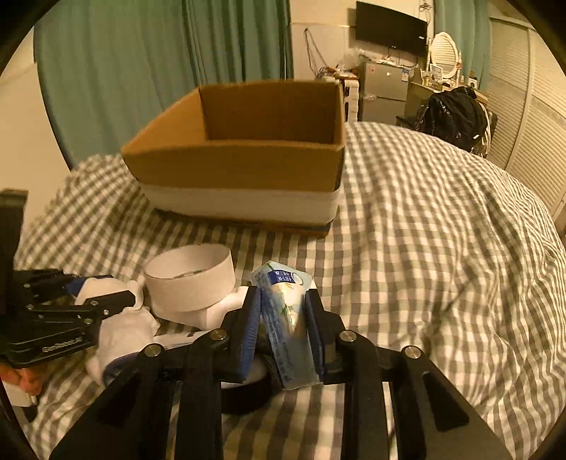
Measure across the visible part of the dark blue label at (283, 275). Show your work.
Real size ≈ 1.3 cm
Edge pixels: (268, 277), (292, 275)
Size in the image = √((292 - 268)² + (277 - 275)²) = 24 px
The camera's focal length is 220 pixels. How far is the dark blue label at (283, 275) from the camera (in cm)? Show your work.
Distance = focal length · real size / size in the image = 220 · 1.3 / 24 = 11.9 cm
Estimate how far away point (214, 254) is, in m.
0.210
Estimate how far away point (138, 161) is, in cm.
16.7
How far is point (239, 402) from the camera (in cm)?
11.7
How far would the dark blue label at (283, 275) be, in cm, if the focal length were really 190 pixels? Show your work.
Distance = focal length · real size / size in the image = 190 · 1.3 / 24 = 10.3 cm
